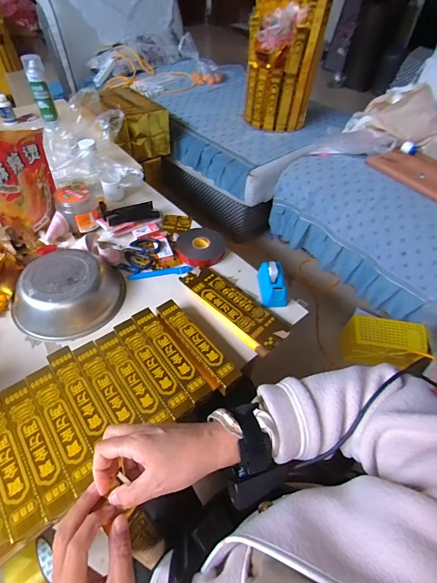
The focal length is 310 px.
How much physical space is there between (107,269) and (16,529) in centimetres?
49.3

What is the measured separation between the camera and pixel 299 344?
4.277 feet

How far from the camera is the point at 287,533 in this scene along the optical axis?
29.2cm

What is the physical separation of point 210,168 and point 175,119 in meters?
0.382

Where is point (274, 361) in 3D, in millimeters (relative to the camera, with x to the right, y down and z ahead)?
(232, 289, 1283)

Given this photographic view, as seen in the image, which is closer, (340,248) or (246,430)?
(246,430)

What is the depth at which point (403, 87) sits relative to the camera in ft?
4.205

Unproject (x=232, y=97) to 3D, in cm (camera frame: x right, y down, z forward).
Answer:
(7.5, -104.6, 166.7)

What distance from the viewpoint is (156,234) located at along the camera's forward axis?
34.88 inches

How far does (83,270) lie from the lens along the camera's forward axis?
0.691 metres

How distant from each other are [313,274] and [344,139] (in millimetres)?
614

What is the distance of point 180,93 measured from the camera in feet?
5.588

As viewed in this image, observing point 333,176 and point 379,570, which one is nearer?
point 379,570

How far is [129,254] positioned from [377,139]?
115.0 centimetres

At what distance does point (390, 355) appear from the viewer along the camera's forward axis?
1.125 meters

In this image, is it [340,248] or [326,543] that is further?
[340,248]

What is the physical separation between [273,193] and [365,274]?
522 millimetres

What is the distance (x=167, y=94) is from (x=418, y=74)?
4.038 ft

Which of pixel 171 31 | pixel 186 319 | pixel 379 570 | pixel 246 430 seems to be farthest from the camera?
pixel 171 31

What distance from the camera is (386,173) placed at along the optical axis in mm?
1217

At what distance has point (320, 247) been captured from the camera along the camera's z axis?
135.7 cm

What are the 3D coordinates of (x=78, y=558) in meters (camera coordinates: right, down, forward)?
(-0.131, 0.250, 0.289)

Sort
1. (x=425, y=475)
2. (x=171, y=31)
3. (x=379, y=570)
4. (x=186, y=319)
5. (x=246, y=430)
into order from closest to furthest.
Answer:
(x=379, y=570) < (x=425, y=475) < (x=246, y=430) < (x=186, y=319) < (x=171, y=31)
